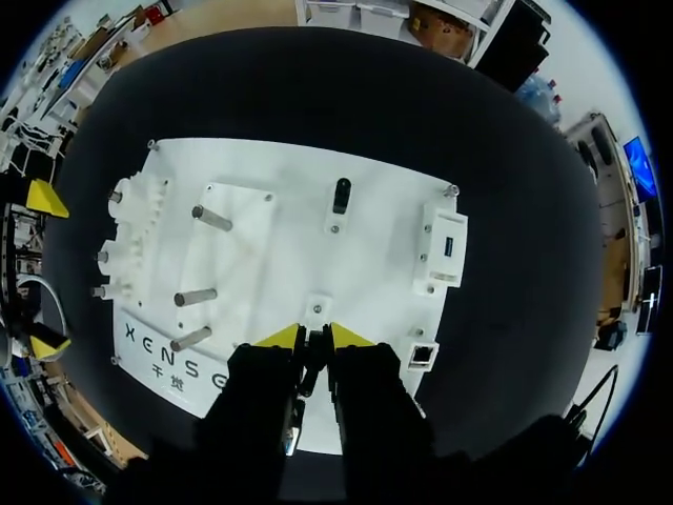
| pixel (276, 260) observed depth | 15 cm |
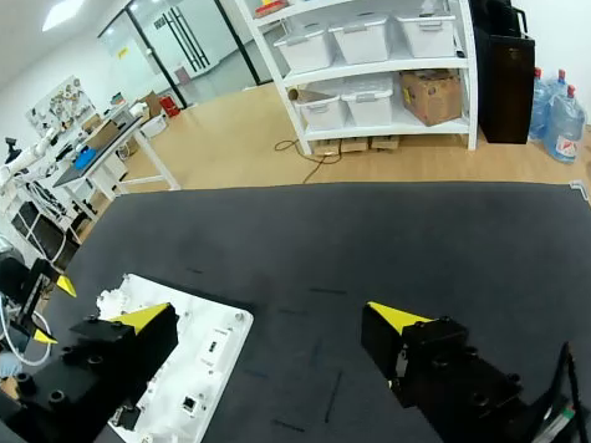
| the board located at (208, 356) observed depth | 25 cm |
